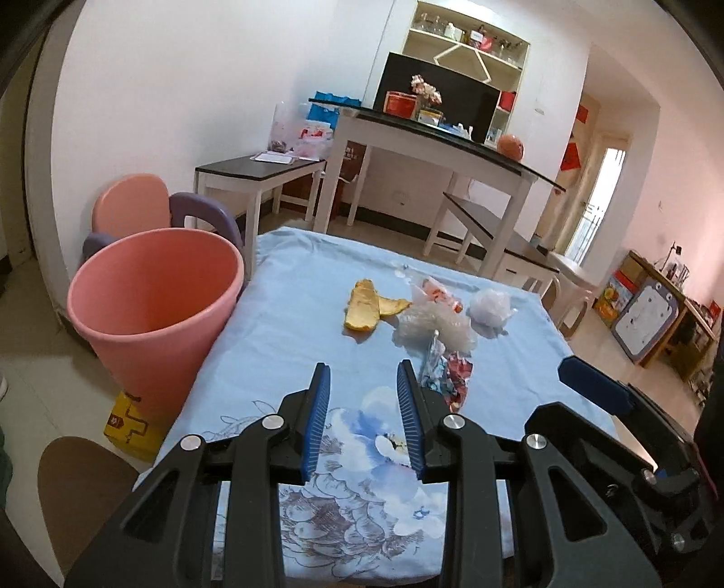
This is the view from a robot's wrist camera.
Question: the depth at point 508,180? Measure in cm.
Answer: 73.4 centimeters

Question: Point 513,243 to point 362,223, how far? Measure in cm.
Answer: 121.6 centimeters

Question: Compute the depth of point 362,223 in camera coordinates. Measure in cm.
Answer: 201.9 centimeters

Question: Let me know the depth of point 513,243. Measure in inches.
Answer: 40.6 inches

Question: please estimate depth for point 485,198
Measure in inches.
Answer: 72.1 inches

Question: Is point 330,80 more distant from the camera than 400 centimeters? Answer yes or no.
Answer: no

